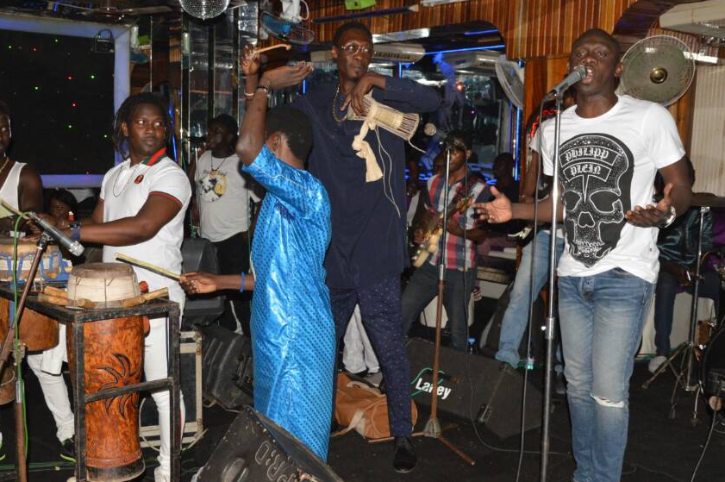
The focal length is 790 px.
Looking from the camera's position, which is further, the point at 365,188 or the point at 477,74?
the point at 477,74

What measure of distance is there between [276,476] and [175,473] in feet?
2.77

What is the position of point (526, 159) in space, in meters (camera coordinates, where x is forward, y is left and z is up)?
(8.17, -1.67, 0.84)

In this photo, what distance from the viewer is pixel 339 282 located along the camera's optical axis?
14.3 ft

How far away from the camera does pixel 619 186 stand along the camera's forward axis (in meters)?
3.49

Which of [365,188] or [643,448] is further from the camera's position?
[643,448]

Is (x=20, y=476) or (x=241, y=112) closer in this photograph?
(x=20, y=476)

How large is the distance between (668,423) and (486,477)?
6.00 feet

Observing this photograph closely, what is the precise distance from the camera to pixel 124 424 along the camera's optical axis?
10.6 feet

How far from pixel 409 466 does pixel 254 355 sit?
5.39 ft

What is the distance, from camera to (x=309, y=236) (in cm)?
319

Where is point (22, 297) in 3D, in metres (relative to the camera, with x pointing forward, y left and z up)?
(2.92, 1.28, -0.21)

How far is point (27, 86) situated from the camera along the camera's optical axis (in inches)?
261

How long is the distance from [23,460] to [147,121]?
5.53 feet

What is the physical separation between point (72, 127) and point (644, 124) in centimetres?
507

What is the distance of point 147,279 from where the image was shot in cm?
380

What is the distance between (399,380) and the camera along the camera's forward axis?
4.59 meters

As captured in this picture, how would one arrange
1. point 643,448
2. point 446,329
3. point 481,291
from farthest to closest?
1. point 481,291
2. point 446,329
3. point 643,448

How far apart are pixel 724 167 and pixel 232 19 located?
6200 millimetres

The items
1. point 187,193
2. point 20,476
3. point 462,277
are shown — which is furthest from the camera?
point 462,277

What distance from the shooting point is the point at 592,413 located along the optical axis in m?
3.71

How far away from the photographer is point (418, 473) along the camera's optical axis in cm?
455

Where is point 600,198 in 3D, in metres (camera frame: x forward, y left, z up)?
(3.52, -1.04, 0.18)
